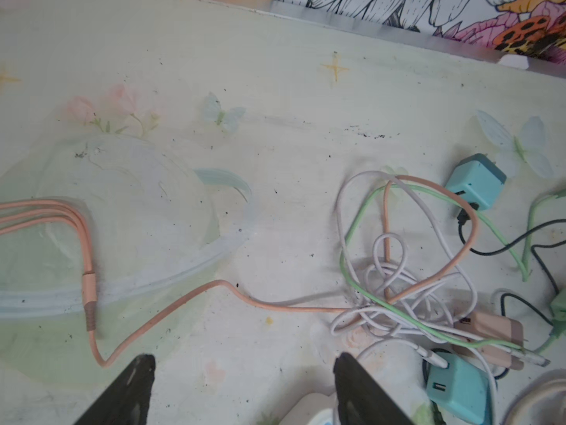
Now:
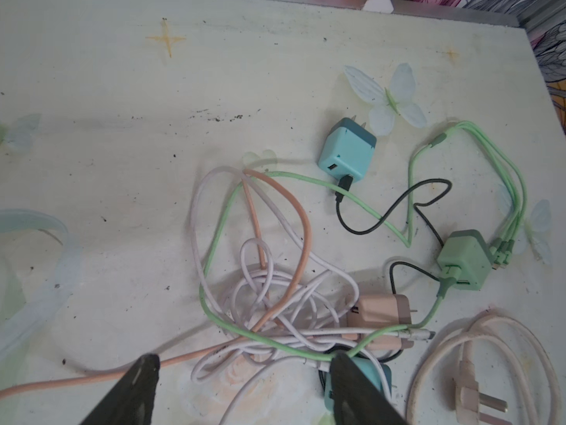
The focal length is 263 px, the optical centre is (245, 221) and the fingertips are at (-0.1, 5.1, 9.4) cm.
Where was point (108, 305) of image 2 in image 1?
[270, 254]
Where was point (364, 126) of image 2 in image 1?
[495, 164]
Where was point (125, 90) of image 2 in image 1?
[301, 101]
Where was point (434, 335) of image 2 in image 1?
[545, 366]
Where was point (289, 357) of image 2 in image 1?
[406, 339]
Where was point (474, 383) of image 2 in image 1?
out of view
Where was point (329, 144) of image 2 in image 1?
[458, 173]
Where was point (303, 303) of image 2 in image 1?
[420, 301]
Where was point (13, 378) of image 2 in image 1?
[206, 285]
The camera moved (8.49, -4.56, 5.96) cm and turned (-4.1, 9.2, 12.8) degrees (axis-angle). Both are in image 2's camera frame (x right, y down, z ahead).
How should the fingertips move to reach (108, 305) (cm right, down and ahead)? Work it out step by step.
In image 1: (270, 254)
Lens distortion: small
Without the rotation = (270, 254) rotated by (4.1, -9.2, -12.8) degrees = (233, 233)
Disparity in x = 233 - 108 = 125 px
Pixels from centre = 233 - 245 = -12 px
Depth = (focal length × move right - pixels from centre × move ahead) / disparity = (263 × 8.49 - (-12) × 5.96) / 125 = (2232.87 - (-71.52)) / 125 = 2304.39 / 125 = 18.4 cm
Right of the camera ≈ -9.5 cm
Down from the camera ≈ 5.5 cm
Offset = (right, down, depth) - fingertips = (-9.5, 5.5, 18.4) - (-0.1, 5.1, 9.4) = (-9.4, 0.4, 9.0) cm
Between the fingers? no
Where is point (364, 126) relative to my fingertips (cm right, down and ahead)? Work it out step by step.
In image 1: (495, 164)
Lens distortion: small
Without the rotation = (495, 164) rotated by (4.1, -9.2, -12.8) degrees = (412, 107)
Disparity in x = 412 - 364 = 48 px
Pixels from centre = 412 - 245 = 167 px
Depth = (focal length × move right - pixels from centre × move ahead) / disparity = (263 × 8.49 - 167 × 5.96) / 48 = (2232.87 - 995.32) / 48 = 1237.55 / 48 = 25.8 cm
Right of the camera ≈ 11.8 cm
Down from the camera ≈ -8.7 cm
Offset = (right, down, depth) - fingertips = (11.8, -8.7, 25.8) - (-0.1, 5.1, 9.4) = (11.9, -13.8, 16.4) cm
Between the fingers? no
